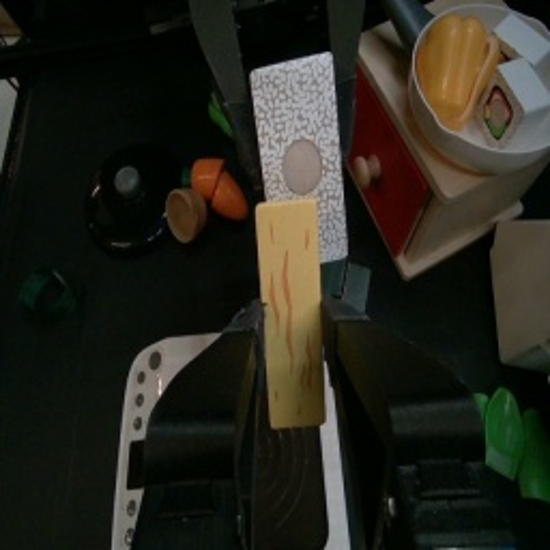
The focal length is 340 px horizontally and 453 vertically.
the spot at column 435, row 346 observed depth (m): 0.352
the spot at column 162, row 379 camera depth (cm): 34.3
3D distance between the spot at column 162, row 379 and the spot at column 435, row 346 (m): 0.284
